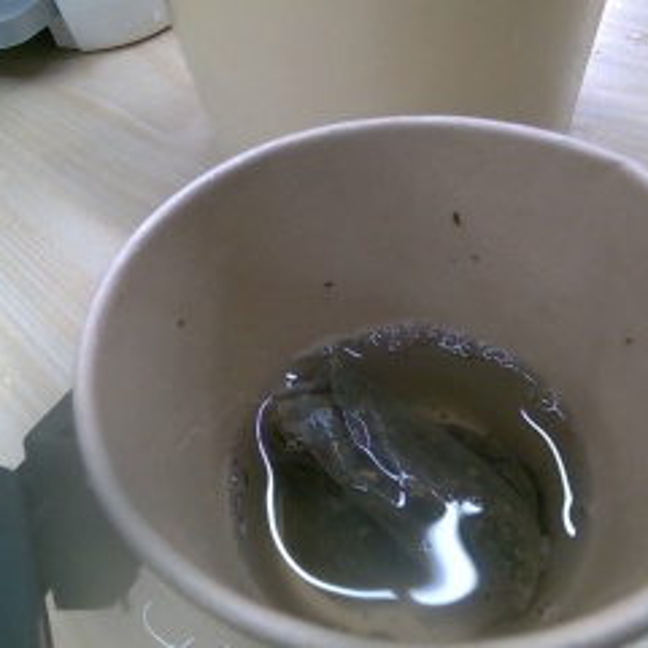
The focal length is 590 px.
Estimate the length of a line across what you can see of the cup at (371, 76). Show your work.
Physical span ≈ 12.4 cm
Edge pixels: (193, 76), (581, 76)
Apparent span = 581 − 193 = 388 px
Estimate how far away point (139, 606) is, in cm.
10.7
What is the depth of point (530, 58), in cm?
16.0
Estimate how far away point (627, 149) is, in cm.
20.7
